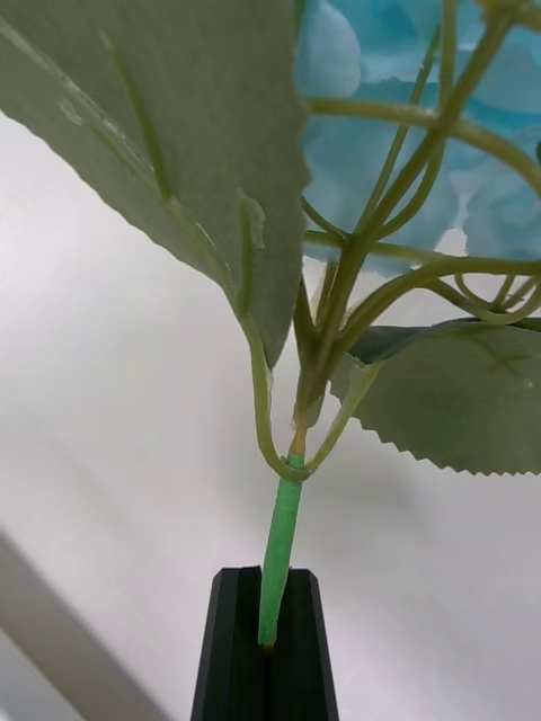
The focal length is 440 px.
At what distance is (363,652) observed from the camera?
0.21 m

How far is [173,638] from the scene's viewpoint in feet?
0.66

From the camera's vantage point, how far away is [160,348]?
0.20 m

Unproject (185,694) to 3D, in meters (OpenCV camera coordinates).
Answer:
(-0.038, 0.154, 0.201)

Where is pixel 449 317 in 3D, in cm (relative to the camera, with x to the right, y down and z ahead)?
(8.3, -2.0, 20.3)

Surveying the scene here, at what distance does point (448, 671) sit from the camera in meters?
0.21

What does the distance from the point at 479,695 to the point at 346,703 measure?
2.55 inches

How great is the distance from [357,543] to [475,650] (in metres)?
0.08

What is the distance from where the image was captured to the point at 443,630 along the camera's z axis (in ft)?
0.69

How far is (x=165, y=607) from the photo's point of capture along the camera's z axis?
0.20m

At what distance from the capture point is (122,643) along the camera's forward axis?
0.20 m

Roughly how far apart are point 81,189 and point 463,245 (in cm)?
18.0

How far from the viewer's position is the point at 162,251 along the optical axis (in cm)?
20.0

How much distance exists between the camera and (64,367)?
0.20 m

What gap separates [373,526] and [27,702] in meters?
0.17

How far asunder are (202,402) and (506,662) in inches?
7.60

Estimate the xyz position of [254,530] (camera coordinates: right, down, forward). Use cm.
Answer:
(-0.6, 7.8, 20.3)

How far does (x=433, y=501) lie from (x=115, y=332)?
0.548 ft
